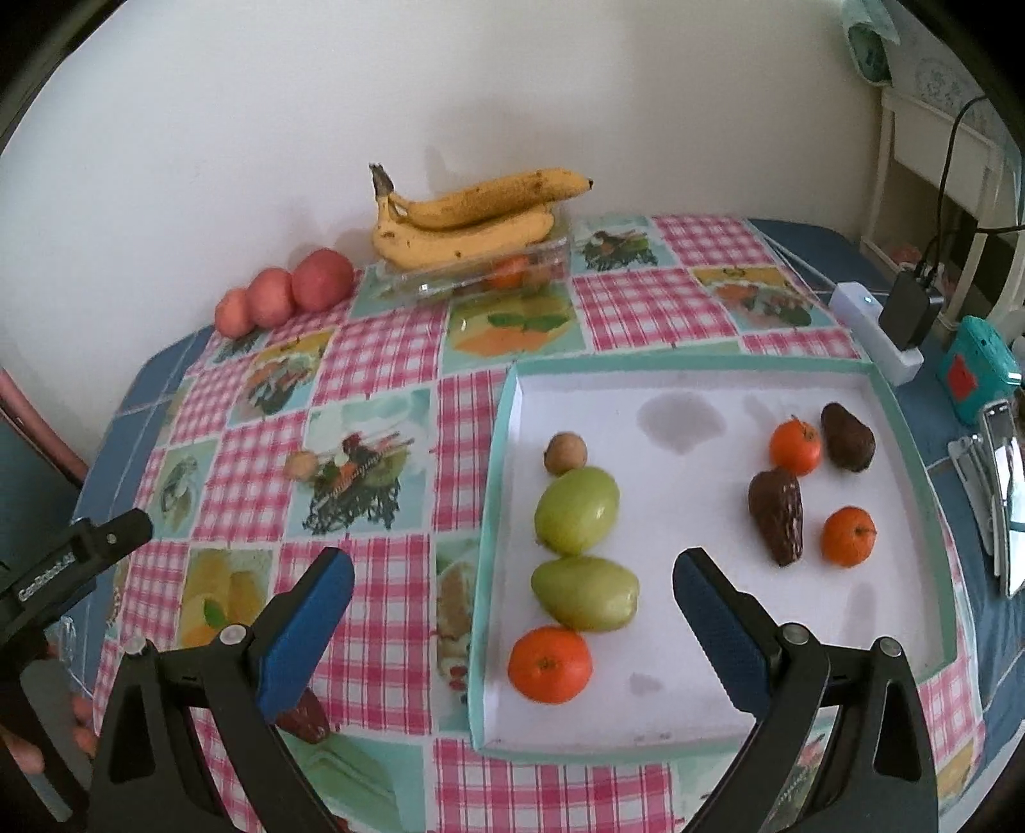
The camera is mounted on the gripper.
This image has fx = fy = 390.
Prompt: I need the actual distance from the green fruit at 578,510 to the orange fruit at 549,660, not the on-screen one.
Response: Approx. 7.5cm

Prompt: How far away does the green fruit at 578,510 sit from the point where this was shot?
Response: Approx. 19.1cm

Prompt: How wide is the green fruit at 578,510 from the gripper's point of view?
Response: Approx. 3.9cm

Prompt: Tell me the distance from the viewpoint to the white tray.
Response: Approx. 16.0cm

